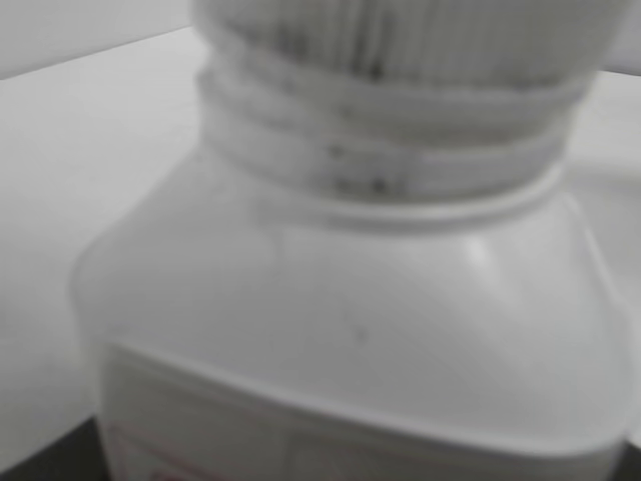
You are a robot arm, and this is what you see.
Along the viewing direction, how far away is the spot at (31, 413)? The spot at (31, 413) appears at a camera distance of 5.3 in.
How far would I have to move to get from the spot at (127, 33) to the spot at (620, 225) in a straight line? The vector from the spot at (127, 33) to the spot at (620, 225) has a length of 18.2 in.
Which of the spot at (12, 348) and the spot at (130, 215) is at the front, depth-wise? Weighing the spot at (12, 348) against the spot at (130, 215) for camera distance, the nearer is the spot at (12, 348).
Looking at this photo, would you say the spot at (17, 149) is nearer to the camera than the spot at (11, 272)? Yes or no? no
Distance between the spot at (130, 215) and the spot at (12, 348) please A string stretched from the spot at (130, 215) to the spot at (12, 348) would measure 3.2 in.
Is the spot at (127, 33) more in the foreground than the spot at (620, 225)? Yes or no? no
